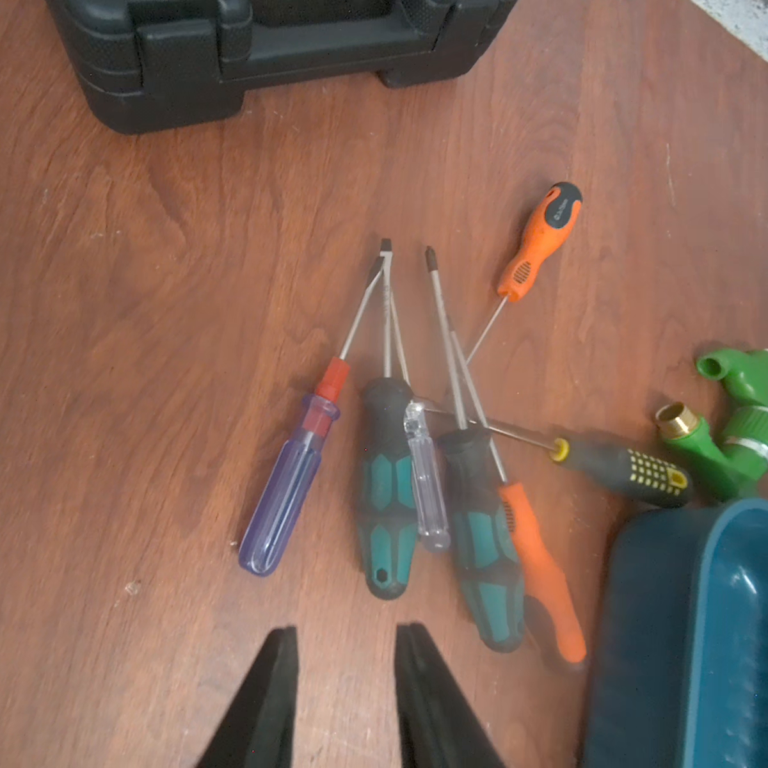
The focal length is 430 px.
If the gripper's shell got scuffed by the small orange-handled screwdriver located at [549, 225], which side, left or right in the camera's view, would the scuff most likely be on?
right
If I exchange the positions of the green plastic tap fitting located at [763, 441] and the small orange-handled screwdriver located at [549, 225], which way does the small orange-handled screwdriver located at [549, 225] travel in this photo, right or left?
right
